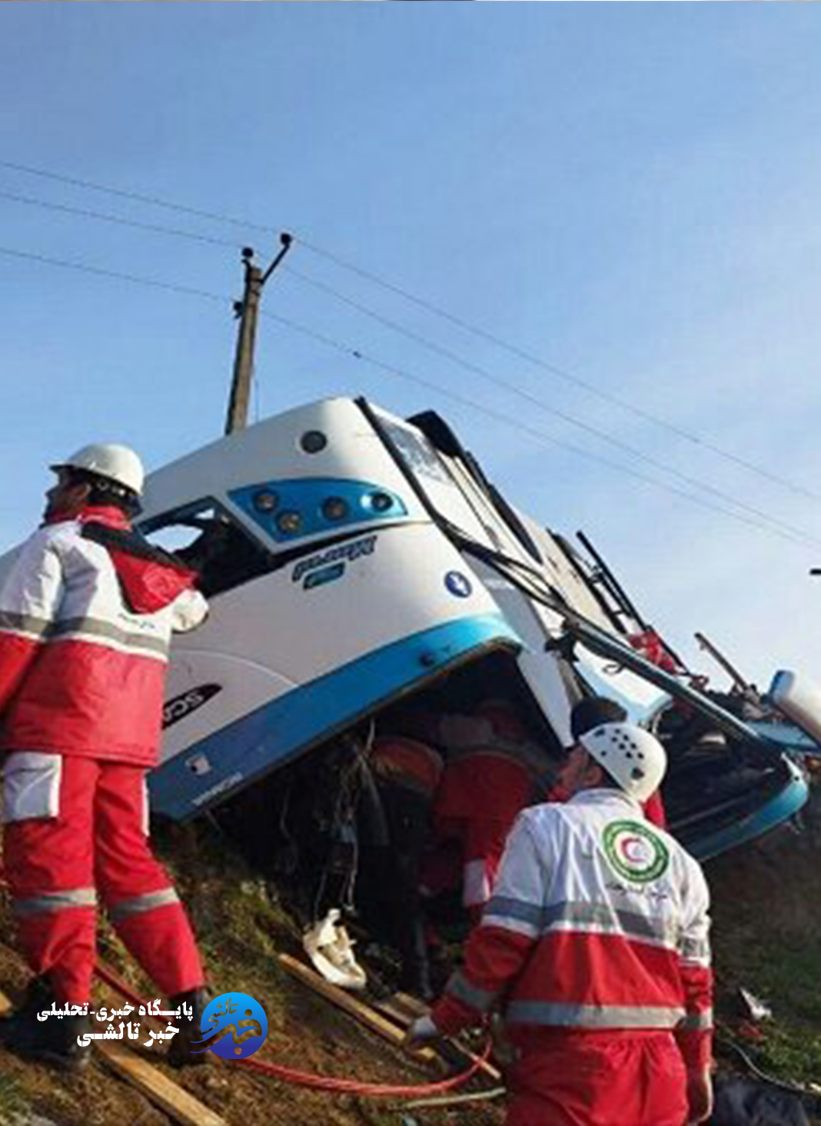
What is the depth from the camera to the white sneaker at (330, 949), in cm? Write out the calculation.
Edges: (327, 912), (360, 990)
Real size across the view ≈ 35.3 cm
Apparent size = sqrt((360 - 327)^2 + (990 - 912)^2) = 85 px
Focal length ≈ 1340 px
Distance = focal length * real size / apparent size = 1340 * 35.3 / 85 = 556.5 cm
